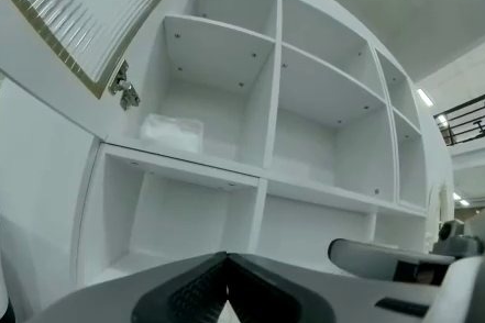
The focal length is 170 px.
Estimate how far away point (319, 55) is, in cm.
60.4
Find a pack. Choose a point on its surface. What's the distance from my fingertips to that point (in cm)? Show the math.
Where the fingertips would meet: pixel (237, 245), depth ≈ 11.0 cm
Pack: pixel (172, 131), depth ≈ 26.5 cm
Forward = object depth - fingertip depth = 26.5 - 11.0 = 15.5 cm
Right of the fingertips ≈ -9.8 cm
Down from the fingertips ≈ -11.7 cm
Total distance = sqrt(forward^2 + right^2 + down^2) = sqrt(15.5^2 + (-9.8)^2 + (-11.7)^2) = 21.8 cm
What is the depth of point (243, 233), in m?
0.288
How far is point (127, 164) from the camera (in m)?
0.310
